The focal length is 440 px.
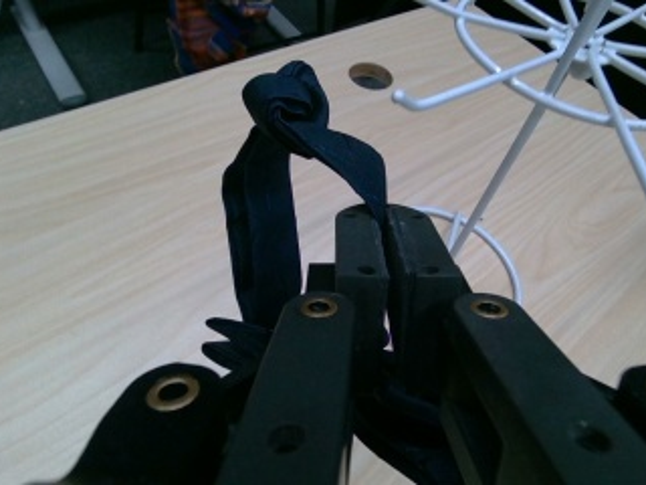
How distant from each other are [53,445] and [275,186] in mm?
217

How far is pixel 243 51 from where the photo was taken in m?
1.068

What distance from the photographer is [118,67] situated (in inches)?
54.10

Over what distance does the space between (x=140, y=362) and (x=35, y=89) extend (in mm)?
1352

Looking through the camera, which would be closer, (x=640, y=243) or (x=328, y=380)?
(x=328, y=380)

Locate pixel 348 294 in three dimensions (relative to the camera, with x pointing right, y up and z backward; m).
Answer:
(0.005, -0.010, -0.085)

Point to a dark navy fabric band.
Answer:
[267, 203]

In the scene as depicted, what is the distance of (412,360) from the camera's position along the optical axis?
0.087 m

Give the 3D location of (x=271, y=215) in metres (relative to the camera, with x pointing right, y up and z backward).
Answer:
(-0.016, 0.009, -0.138)

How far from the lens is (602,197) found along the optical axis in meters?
0.418

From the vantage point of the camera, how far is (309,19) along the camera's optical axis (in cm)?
158.2

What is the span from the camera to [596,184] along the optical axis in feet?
1.404

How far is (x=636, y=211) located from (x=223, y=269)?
1.301 feet

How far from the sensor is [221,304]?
12.07 inches

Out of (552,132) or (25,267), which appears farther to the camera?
(552,132)

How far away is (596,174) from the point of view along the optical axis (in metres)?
0.436

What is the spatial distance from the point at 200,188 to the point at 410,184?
0.182m

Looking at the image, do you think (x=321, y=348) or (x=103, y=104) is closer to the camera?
(x=321, y=348)
